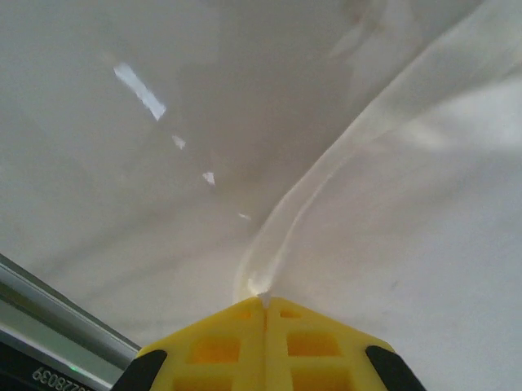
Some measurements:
**Question:** Moving the cloth near [408, 244] toward the metal rail near [49, 309]: is that a move to the left or to the right in this view?
**Answer:** left

**Question:** Which way does the cloth near [408, 244] have to go in the picture to reach the metal rail near [49, 309]? Up or down?
**Answer:** down

